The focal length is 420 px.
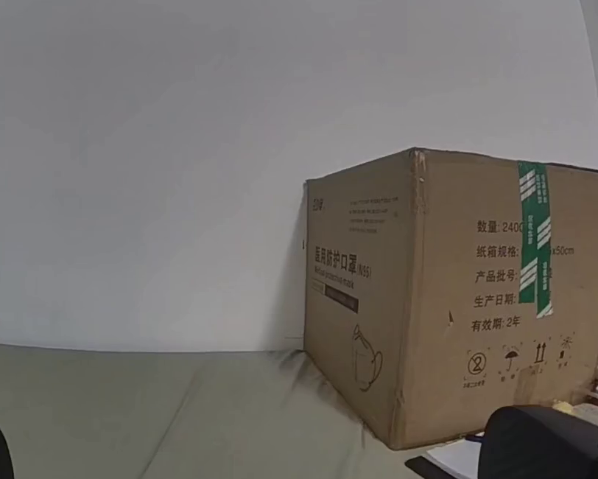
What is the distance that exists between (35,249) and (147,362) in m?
0.449

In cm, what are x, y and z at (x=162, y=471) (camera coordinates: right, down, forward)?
(-18.8, 34.2, 53.1)

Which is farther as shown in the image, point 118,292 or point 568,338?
point 118,292

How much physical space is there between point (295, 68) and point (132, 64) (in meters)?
0.481

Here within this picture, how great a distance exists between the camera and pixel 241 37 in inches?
44.85

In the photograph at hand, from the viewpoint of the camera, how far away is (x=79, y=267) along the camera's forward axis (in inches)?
41.22

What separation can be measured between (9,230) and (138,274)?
0.401 metres

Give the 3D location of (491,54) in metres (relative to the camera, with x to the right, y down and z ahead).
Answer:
(0.743, -0.673, 1.382)

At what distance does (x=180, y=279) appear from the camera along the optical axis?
1.127m

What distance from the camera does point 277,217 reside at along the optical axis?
3.919 feet

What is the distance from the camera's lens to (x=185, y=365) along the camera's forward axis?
1.003 metres

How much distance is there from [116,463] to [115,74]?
0.994 meters

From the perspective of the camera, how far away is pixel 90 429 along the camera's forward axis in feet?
2.010

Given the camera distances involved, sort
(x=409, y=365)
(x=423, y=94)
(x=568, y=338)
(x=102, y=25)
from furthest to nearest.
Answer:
(x=423, y=94), (x=102, y=25), (x=568, y=338), (x=409, y=365)

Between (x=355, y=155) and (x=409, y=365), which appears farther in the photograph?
(x=355, y=155)

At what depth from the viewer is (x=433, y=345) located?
0.651 metres

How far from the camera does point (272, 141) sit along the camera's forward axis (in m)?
1.180

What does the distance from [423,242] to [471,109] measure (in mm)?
952

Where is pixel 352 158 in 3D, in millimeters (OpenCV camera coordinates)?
(164, -241, 1248)

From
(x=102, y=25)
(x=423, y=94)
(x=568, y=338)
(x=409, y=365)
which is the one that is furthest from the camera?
(x=423, y=94)

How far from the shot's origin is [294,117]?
1194 millimetres

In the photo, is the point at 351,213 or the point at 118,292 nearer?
the point at 351,213

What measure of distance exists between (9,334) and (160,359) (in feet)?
1.527
